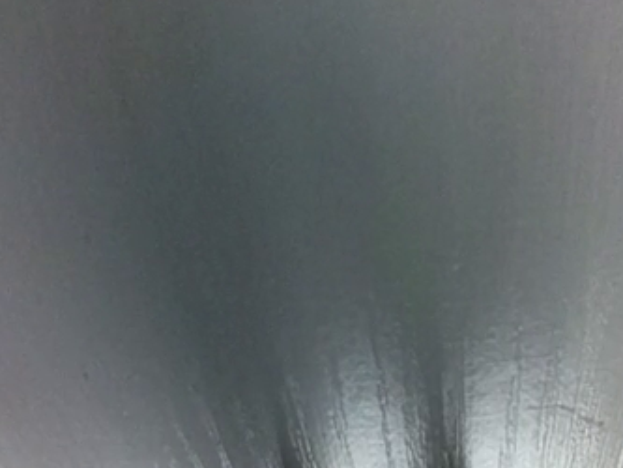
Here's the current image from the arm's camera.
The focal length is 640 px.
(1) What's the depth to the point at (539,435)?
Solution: 78mm
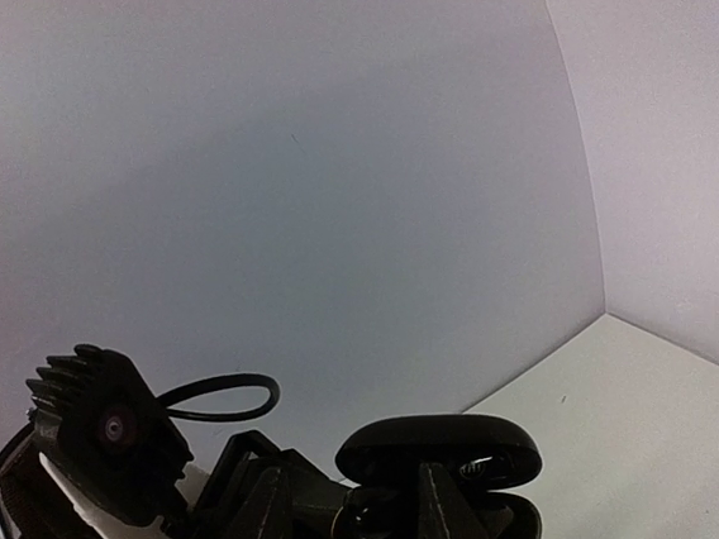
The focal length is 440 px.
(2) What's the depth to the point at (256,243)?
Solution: 448mm
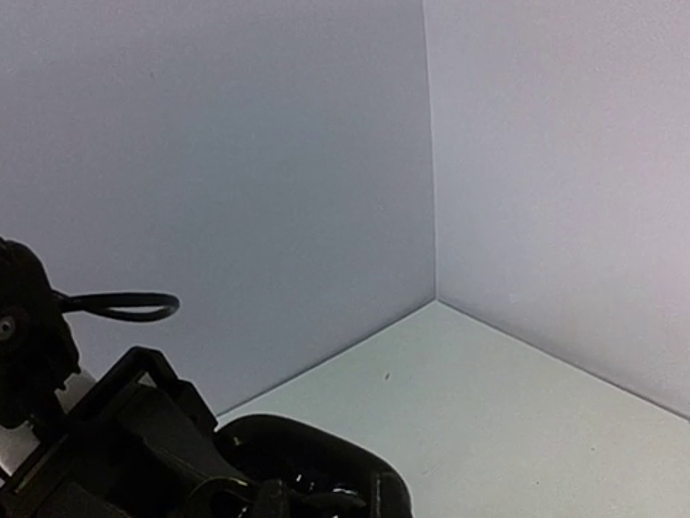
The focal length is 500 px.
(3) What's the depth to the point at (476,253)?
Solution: 768mm
